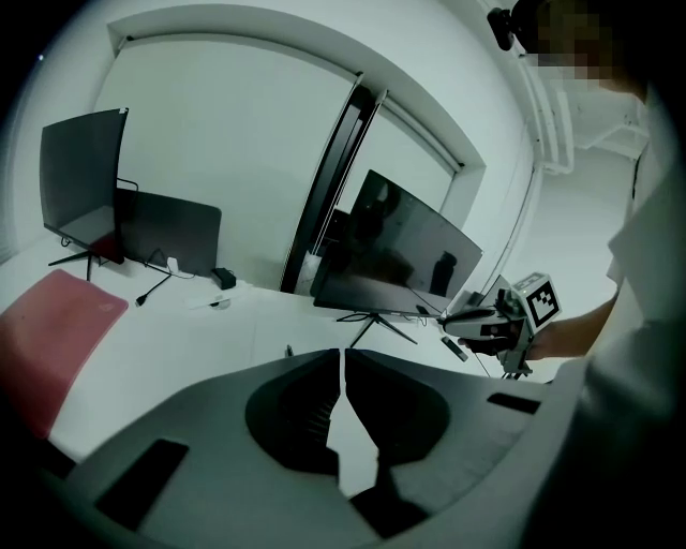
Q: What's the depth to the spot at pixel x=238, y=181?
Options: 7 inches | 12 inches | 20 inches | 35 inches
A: 20 inches
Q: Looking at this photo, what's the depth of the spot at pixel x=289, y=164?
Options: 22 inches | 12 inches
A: 22 inches
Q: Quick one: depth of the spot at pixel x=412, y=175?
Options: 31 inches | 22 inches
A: 31 inches
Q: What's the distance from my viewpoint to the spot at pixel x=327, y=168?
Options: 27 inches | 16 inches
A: 27 inches
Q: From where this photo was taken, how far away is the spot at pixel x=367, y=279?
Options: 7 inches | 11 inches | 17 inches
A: 17 inches
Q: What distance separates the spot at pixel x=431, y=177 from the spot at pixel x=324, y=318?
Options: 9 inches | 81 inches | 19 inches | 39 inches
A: 39 inches
